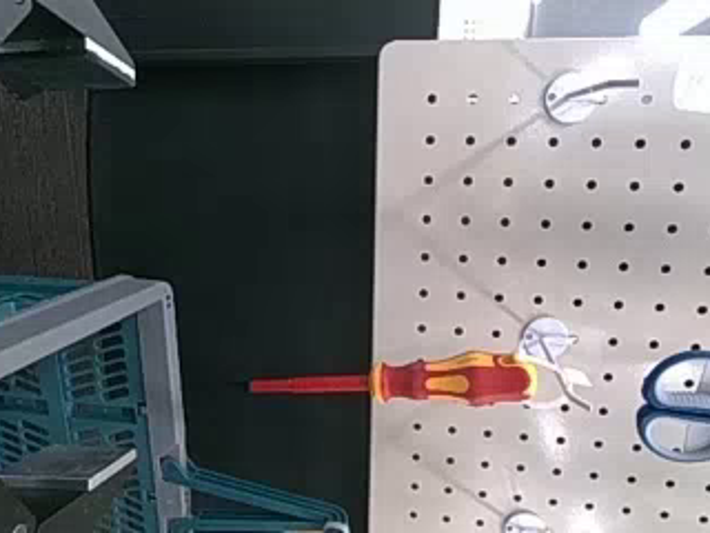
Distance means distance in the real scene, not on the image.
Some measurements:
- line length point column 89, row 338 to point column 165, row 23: 264 millimetres
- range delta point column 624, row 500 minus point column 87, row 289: 111 millimetres
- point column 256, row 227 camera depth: 408 millimetres
